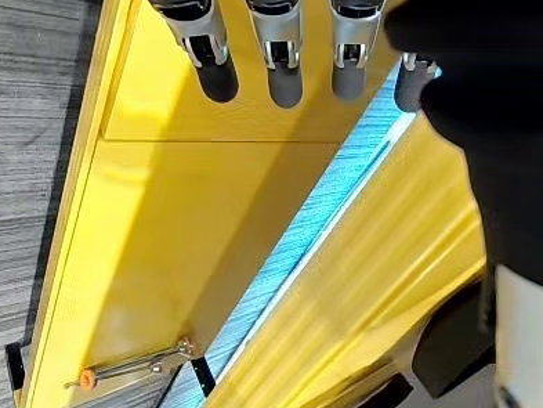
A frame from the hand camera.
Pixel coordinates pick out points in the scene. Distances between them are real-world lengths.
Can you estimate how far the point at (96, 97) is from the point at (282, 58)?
Roughly 15.8in.
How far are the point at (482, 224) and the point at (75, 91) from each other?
Roughly 30.5in.
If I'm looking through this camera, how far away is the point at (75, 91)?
Roughly 28.9in.
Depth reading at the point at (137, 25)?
Roughly 17.9in.
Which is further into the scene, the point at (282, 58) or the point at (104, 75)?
The point at (104, 75).
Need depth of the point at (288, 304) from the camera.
Roughly 9.4in.
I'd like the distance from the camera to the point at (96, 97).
Roughly 19.7in.
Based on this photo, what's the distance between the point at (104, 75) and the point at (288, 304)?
Roughly 14.2in.
